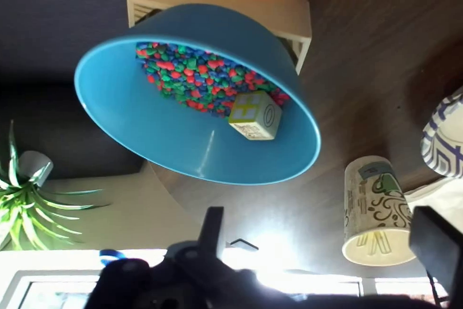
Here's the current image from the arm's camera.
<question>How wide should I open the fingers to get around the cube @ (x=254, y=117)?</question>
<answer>4.2cm.</answer>
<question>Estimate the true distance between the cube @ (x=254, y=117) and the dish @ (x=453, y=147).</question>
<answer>26.1cm.</answer>
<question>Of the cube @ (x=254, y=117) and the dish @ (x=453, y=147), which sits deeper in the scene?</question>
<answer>The dish.</answer>
